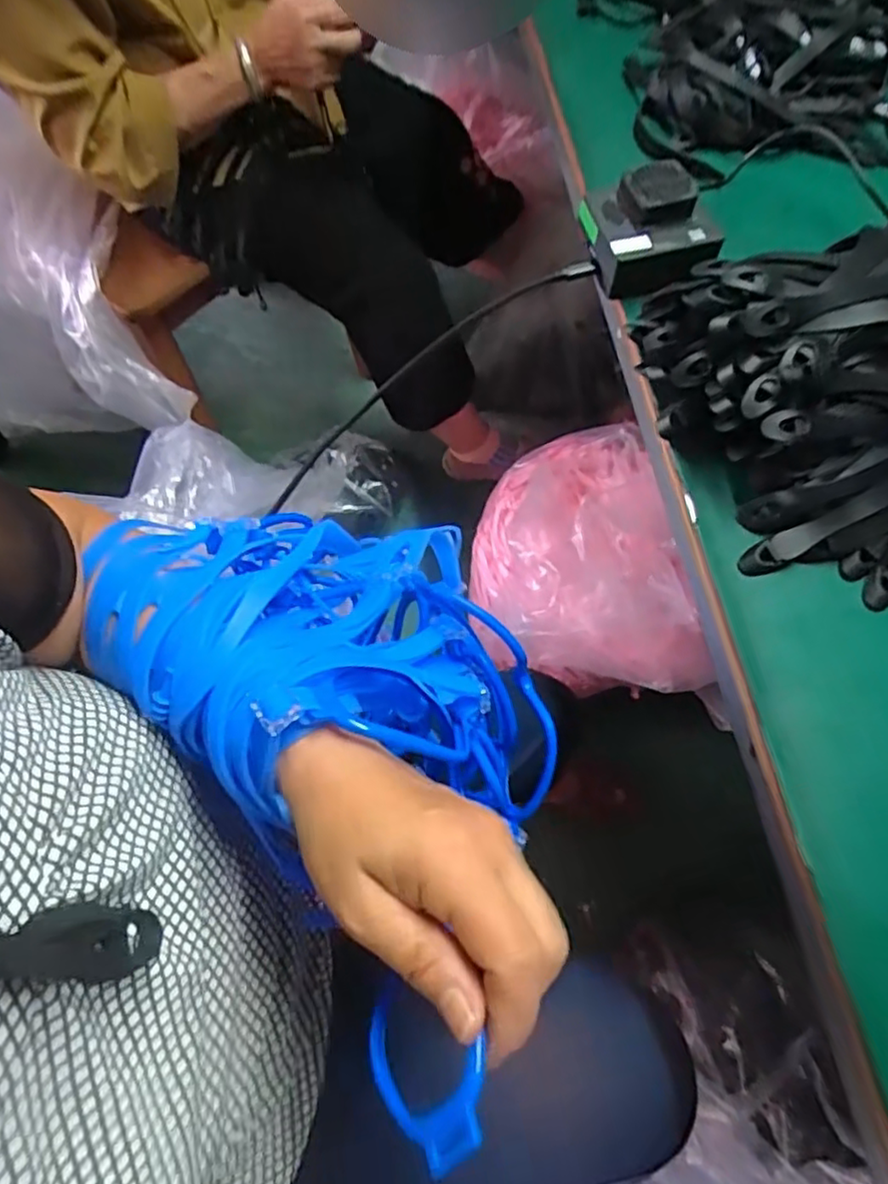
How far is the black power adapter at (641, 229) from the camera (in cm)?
43.7
